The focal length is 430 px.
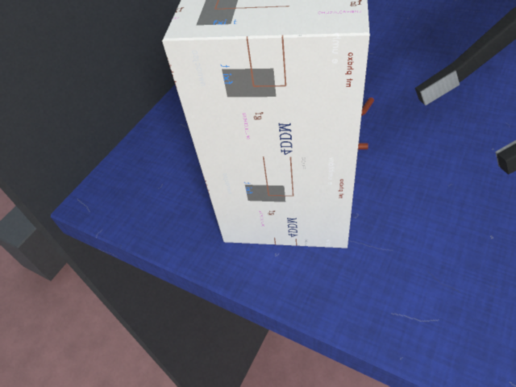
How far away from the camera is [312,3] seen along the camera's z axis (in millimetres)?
214

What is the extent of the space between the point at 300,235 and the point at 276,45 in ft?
0.529

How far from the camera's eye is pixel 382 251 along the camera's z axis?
0.329m

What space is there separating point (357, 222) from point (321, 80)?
0.162 m

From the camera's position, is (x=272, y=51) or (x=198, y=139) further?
(x=198, y=139)

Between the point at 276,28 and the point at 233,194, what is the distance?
0.125 meters

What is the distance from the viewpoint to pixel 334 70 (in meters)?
0.210

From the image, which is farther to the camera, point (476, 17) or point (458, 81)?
point (476, 17)

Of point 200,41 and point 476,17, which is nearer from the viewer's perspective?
point 200,41

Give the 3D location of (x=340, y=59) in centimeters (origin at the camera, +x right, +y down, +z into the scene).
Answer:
(3.9, -6.4, 20.5)

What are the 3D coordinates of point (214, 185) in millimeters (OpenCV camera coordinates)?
(-30, -6, 292)

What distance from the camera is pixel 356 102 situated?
22.3 cm

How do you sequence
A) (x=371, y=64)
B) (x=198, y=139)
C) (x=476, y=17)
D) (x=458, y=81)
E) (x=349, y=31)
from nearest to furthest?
1. (x=349, y=31)
2. (x=198, y=139)
3. (x=458, y=81)
4. (x=371, y=64)
5. (x=476, y=17)

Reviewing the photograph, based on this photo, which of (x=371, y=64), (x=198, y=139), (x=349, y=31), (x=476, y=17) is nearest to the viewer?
(x=349, y=31)

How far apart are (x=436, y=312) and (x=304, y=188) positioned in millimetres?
125

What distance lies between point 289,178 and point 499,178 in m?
0.199

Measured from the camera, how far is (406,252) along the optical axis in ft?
1.069

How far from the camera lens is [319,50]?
202mm

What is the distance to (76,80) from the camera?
368 millimetres

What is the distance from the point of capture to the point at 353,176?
26.8 cm

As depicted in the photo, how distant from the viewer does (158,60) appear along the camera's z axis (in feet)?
1.483

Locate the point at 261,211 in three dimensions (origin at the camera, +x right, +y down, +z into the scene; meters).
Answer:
(0.003, 0.013, 0.309)
